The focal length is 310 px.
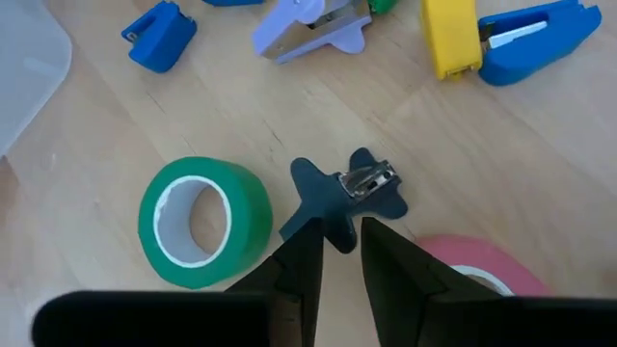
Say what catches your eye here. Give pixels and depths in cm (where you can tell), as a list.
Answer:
- pink tape roll (473, 273)
- dark stapler remover (344, 196): 11.8 cm
- green tape roll (201, 221): 16.9 cm

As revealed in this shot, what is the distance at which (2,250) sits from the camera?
209 millimetres

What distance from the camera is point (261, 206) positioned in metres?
0.148

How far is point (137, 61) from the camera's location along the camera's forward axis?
0.569 ft

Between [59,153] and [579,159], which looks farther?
[59,153]

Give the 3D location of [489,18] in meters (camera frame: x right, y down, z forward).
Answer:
(0.072, -0.064, 0.124)

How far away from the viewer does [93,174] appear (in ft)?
0.633

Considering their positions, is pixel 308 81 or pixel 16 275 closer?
pixel 308 81

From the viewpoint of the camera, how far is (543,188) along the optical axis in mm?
128

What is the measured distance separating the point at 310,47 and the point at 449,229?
0.109 m

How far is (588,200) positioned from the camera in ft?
0.404

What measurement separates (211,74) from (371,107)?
9.3cm

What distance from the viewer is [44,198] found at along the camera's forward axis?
20.3 centimetres

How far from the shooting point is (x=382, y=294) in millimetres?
81

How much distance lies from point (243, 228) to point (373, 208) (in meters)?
0.057

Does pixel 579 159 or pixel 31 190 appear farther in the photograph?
pixel 31 190

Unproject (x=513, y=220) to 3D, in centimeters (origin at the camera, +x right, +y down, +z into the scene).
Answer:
(8.5, 1.8, 13.0)

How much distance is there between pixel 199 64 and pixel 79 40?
0.099 meters
